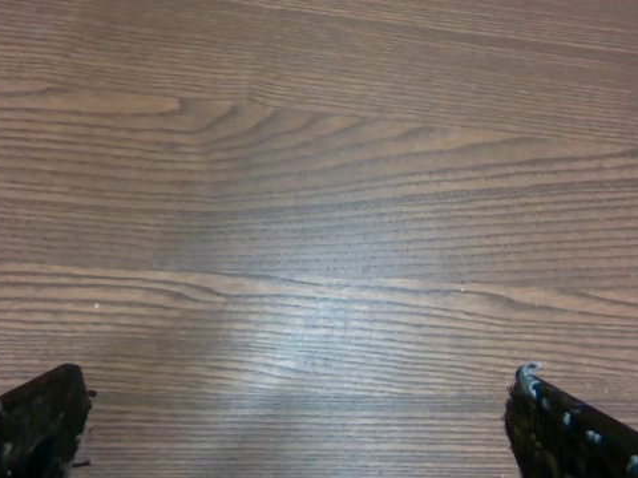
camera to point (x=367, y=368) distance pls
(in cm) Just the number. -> 27
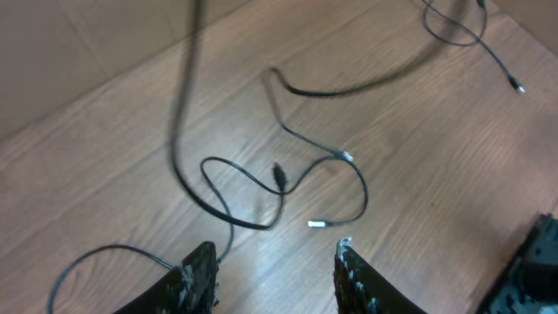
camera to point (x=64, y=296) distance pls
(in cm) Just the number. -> 41
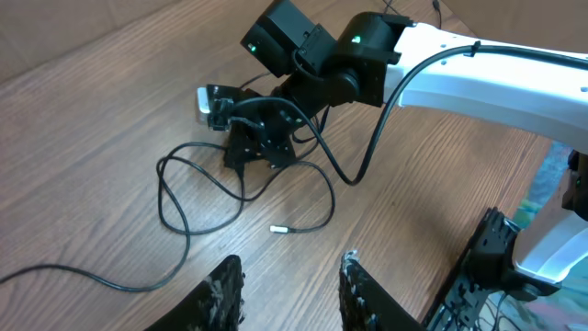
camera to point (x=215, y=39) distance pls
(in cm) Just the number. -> 58
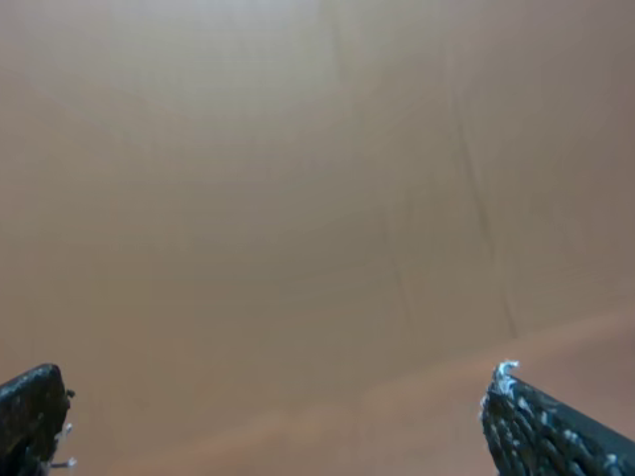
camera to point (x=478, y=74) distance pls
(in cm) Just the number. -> 63
